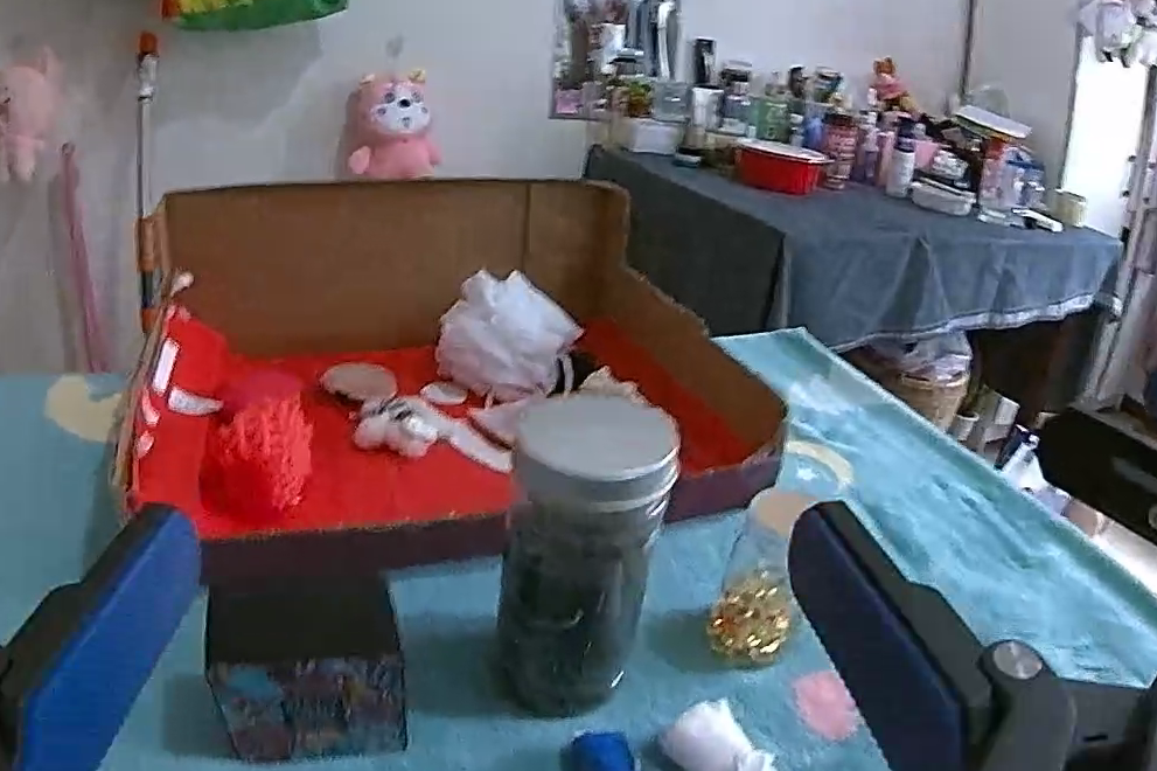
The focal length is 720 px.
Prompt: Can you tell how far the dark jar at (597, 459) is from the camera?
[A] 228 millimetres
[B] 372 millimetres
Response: [A] 228 millimetres

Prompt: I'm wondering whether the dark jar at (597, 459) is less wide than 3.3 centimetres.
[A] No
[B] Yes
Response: [A] No

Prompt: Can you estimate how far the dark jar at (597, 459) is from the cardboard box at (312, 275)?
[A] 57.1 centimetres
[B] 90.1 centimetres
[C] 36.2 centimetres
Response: [C] 36.2 centimetres

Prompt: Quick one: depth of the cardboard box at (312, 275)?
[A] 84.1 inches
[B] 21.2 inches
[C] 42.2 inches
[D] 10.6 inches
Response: [B] 21.2 inches

